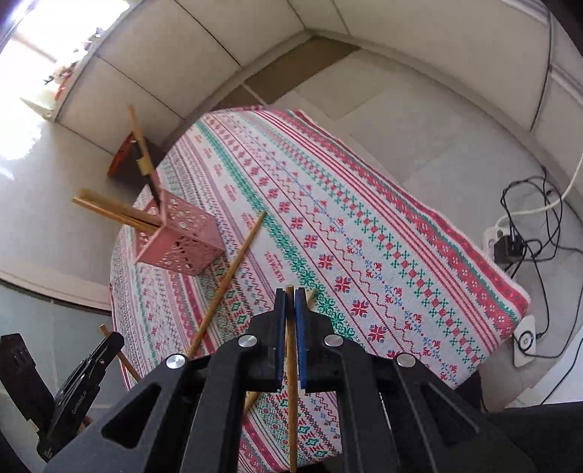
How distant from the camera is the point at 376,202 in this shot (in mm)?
218

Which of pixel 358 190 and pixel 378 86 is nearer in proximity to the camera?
pixel 358 190

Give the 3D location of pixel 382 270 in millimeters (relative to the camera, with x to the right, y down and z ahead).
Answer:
(83, 31, 197)

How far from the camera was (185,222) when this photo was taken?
0.838 feet

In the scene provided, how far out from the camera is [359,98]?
619mm

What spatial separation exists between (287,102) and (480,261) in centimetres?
83.6

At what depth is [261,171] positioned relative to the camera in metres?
0.315

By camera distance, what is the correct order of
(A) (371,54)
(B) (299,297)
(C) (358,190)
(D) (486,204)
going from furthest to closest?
(A) (371,54)
(D) (486,204)
(C) (358,190)
(B) (299,297)

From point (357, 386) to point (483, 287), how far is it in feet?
0.587

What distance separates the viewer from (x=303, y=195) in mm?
266

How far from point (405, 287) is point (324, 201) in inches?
4.88

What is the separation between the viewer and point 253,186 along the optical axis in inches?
12.25

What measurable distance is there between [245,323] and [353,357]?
7.95 inches

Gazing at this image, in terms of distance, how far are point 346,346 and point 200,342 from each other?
0.265m

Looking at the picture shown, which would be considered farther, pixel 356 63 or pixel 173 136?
pixel 173 136

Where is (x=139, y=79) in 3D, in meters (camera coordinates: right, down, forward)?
(-0.708, -0.743, 0.712)

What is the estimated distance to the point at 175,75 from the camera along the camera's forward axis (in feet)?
2.613

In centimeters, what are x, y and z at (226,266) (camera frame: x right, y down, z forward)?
(-8.4, 3.9, 28.9)

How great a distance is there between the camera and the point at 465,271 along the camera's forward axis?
16.2 centimetres

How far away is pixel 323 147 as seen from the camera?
279mm

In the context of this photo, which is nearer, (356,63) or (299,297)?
(299,297)

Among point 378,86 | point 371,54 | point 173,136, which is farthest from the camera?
point 173,136

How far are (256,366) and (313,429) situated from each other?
7.21 inches
